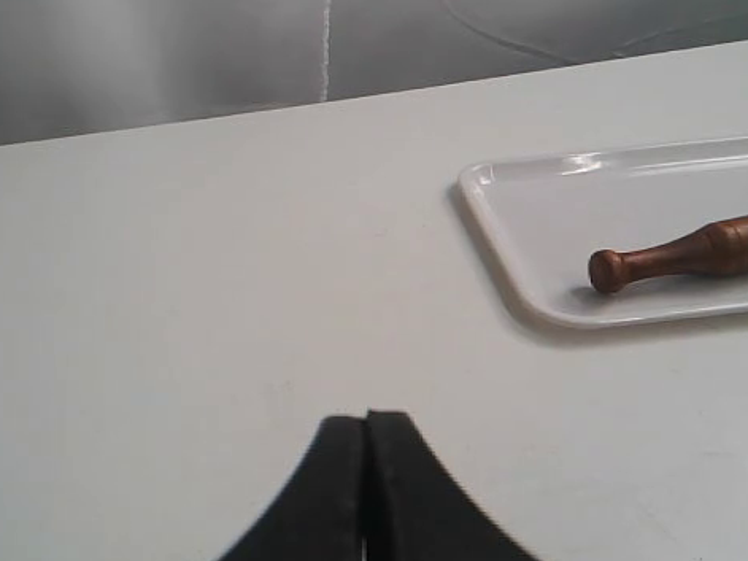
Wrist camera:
From the tips of the fingers, how far forward along the approach axis is the pestle @ 717,245?
Options: 71 mm | 282 mm | 142 mm | 561 mm
282 mm
Work out how far the tray @ 534,216 is from the camera's viewpoint.
Options: 475 mm | 1009 mm
475 mm
Left/right offset of the pestle @ 717,245 with respect to the end effector?
Options: right 182 mm | left 182 mm
right 182 mm
